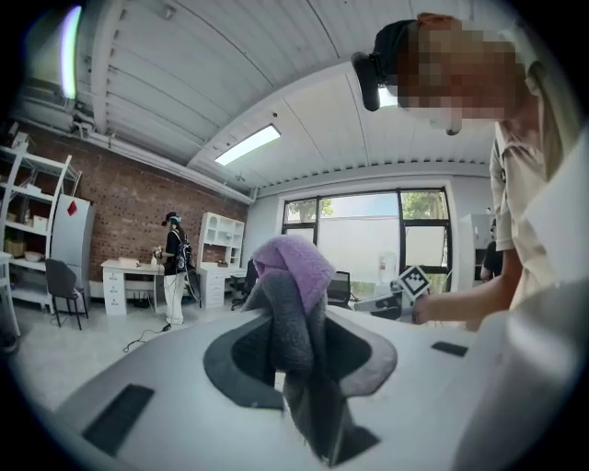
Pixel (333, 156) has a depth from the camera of 217 centimetres.
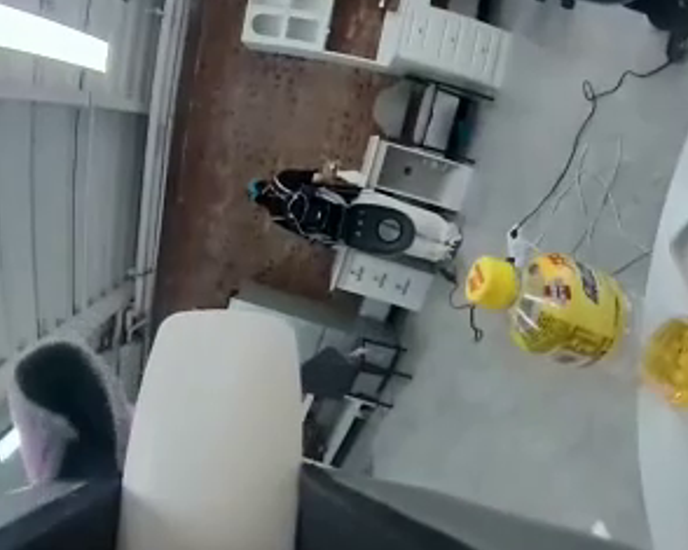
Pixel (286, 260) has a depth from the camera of 345 centimetres.
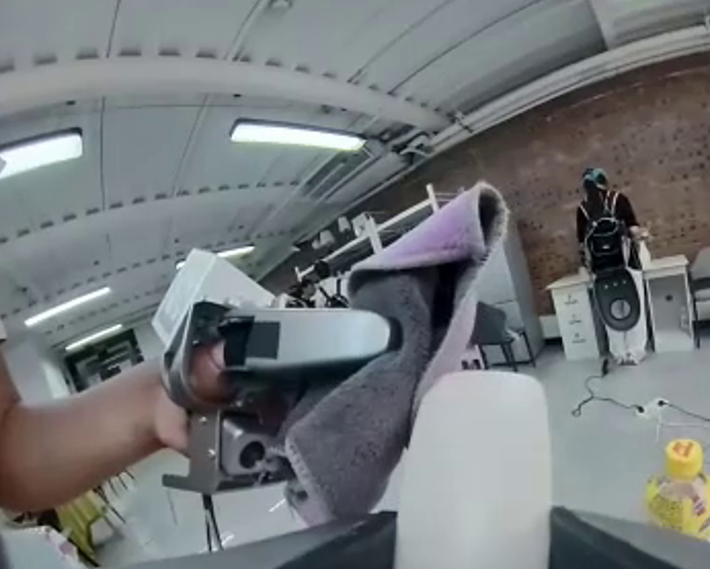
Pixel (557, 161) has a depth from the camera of 264 centimetres.
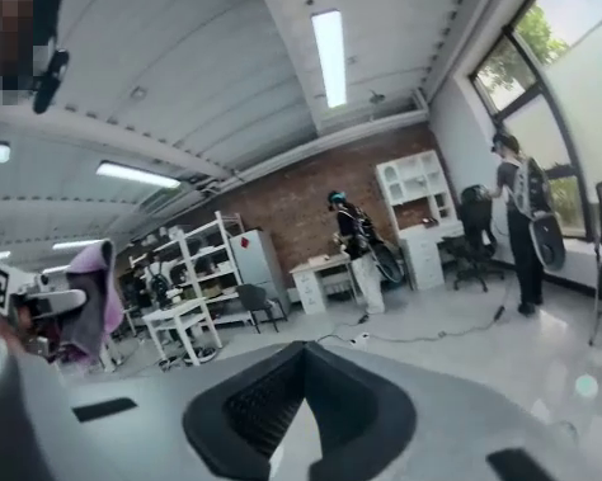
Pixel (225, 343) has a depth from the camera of 258 centimetres.
